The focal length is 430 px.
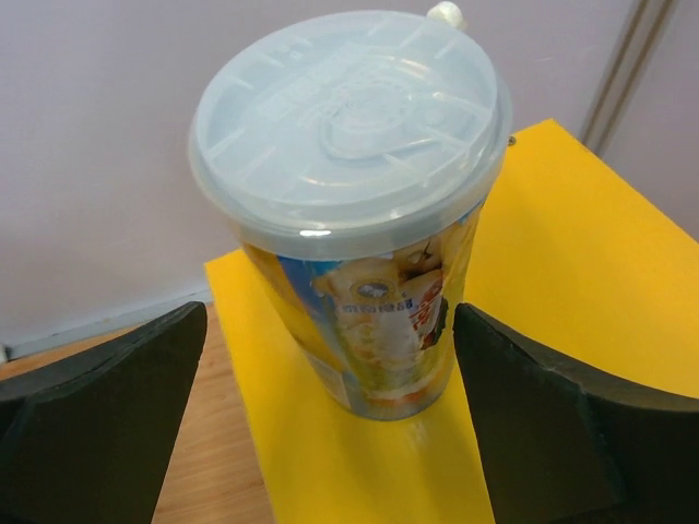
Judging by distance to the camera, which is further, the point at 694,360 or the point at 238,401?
the point at 238,401

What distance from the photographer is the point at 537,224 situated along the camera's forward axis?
0.757 ft

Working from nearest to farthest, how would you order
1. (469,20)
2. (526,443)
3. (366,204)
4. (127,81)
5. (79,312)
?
(366,204) < (526,443) < (127,81) < (469,20) < (79,312)

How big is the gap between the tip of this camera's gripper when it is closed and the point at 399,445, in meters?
0.073

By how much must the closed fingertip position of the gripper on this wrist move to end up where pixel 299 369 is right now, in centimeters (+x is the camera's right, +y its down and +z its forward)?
(-1.6, 3.3, 5.5)

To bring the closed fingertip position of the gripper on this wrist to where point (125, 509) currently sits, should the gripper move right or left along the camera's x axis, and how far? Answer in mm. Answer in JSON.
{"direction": "left", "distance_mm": 45}

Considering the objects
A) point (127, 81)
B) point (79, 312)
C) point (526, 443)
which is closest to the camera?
point (526, 443)

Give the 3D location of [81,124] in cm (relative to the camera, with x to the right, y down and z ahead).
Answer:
(-25.9, -13.1, 41.2)

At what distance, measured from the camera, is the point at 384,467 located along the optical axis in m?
0.176

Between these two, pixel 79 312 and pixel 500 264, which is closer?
pixel 500 264

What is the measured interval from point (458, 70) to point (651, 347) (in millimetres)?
171

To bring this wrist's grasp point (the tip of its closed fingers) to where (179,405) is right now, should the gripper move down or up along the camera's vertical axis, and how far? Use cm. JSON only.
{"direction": "down", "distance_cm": 2.5}

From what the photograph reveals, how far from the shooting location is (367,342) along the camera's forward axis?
4.25 inches

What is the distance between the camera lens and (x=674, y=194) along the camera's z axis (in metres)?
0.502

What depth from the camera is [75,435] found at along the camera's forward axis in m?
0.080

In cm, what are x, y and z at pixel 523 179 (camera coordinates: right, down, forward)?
(10.4, -4.7, 24.9)

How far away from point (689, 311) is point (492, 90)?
7.13 inches

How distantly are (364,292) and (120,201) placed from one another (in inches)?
19.55

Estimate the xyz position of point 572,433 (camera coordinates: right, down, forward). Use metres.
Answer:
(0.040, 0.031, 0.074)

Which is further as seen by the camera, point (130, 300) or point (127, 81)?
point (130, 300)

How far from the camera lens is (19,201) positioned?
462mm

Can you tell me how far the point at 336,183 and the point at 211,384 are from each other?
561 millimetres

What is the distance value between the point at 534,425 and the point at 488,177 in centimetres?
5.2

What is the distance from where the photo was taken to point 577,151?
0.255 meters

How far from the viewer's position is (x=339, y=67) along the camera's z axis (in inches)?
3.59

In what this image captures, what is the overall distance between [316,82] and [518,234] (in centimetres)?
17.3

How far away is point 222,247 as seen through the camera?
1.978 ft
